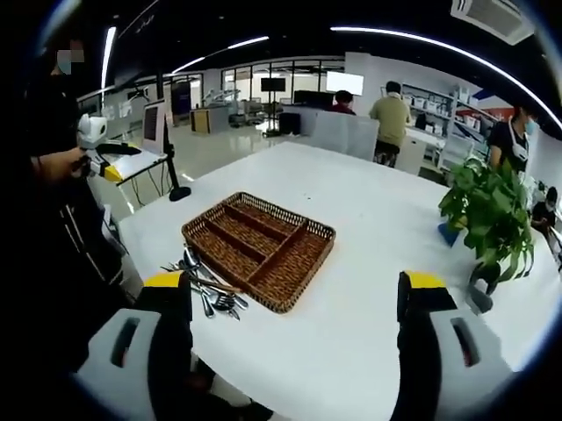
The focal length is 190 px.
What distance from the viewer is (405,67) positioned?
3.298 meters

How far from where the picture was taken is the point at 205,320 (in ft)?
0.915

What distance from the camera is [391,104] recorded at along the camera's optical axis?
1859 millimetres

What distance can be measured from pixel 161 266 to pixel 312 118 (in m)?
4.280

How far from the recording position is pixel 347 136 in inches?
46.81

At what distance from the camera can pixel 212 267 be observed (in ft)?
1.330

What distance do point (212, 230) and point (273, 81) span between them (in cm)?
425.6

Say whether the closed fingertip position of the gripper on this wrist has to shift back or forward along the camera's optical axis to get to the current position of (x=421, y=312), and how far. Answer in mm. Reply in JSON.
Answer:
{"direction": "back", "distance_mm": 76}

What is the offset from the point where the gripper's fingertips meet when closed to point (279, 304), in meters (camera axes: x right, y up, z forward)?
(-0.032, -0.153, 0.181)

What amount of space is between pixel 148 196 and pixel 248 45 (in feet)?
15.949

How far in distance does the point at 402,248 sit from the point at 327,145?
944 millimetres

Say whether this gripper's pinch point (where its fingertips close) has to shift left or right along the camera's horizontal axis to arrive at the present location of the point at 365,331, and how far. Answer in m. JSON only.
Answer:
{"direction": "right", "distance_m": 0.140}

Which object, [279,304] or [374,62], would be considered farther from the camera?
[374,62]

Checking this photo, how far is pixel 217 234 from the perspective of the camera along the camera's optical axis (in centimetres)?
49.6

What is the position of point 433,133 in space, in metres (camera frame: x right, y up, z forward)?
(3.772, 1.631, 3.641)

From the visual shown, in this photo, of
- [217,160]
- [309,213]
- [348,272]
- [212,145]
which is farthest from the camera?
[212,145]

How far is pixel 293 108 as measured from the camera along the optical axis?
4202mm

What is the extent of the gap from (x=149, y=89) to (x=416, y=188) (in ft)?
21.325

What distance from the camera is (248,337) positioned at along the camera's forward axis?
0.265m

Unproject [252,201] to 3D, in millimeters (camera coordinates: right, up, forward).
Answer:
(-127, -20, 613)

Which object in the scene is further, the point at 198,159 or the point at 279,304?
the point at 198,159

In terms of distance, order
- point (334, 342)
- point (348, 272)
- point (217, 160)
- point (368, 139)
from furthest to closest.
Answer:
point (217, 160) > point (368, 139) > point (348, 272) > point (334, 342)

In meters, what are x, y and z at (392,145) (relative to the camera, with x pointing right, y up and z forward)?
(1.308, 0.649, 2.083)

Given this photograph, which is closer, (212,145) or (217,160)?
(217,160)

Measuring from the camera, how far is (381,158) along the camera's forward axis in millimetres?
2415

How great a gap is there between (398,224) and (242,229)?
55.3 cm

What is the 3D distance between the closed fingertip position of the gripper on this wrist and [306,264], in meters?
0.332
